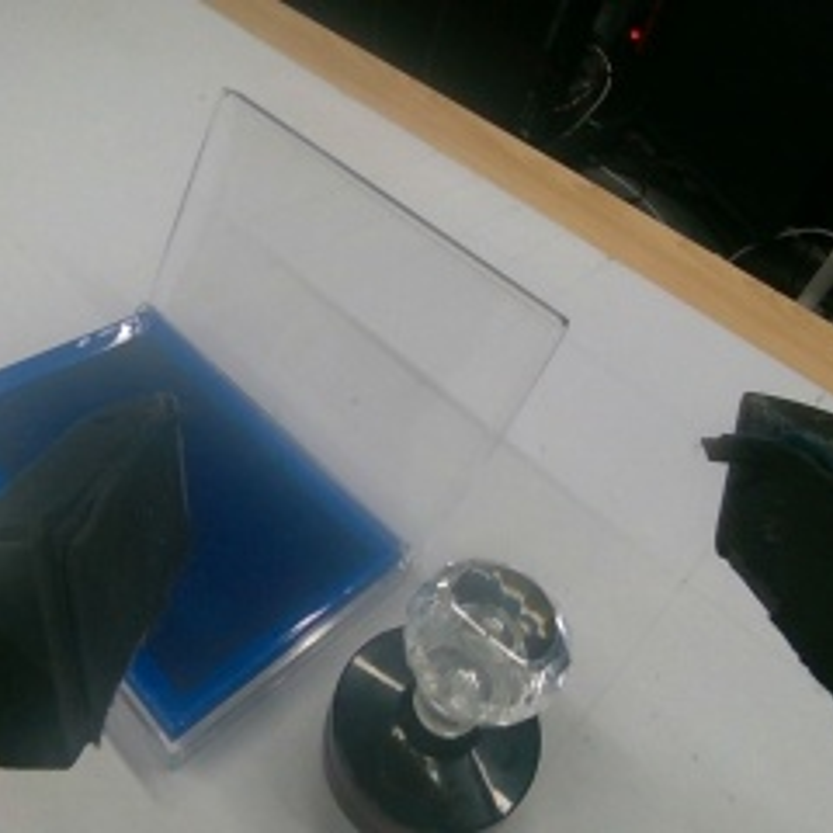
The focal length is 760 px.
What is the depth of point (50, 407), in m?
0.238
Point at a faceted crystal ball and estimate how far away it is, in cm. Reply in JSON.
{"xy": [484, 626], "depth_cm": 14.8}
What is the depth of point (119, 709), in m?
0.194
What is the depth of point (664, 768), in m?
0.212
